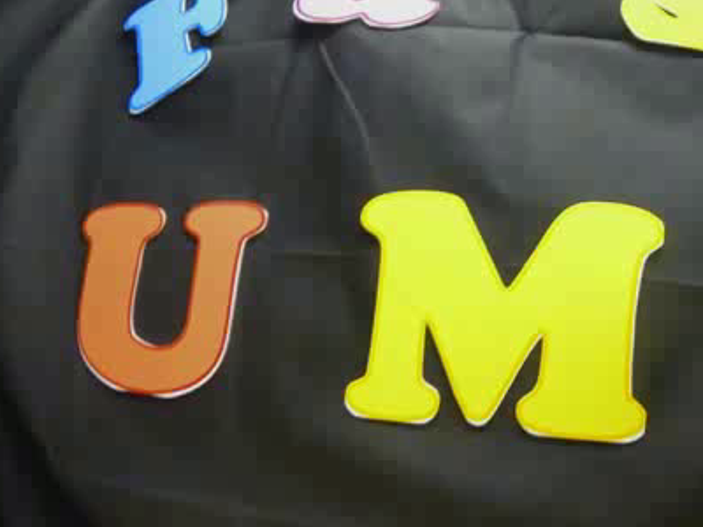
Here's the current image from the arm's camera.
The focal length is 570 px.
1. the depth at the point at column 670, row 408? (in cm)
about 51.5 centimeters
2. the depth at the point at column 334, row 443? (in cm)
about 62.1 centimeters
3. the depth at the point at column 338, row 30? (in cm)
about 77.3 centimeters
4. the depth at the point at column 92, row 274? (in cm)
about 80.1 centimeters
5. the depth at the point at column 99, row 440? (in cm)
about 73.8 centimeters
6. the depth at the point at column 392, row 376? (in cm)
about 61.5 centimeters
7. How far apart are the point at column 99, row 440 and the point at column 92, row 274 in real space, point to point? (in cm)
about 26.7 centimeters
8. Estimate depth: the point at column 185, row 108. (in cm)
about 82.6 centimeters
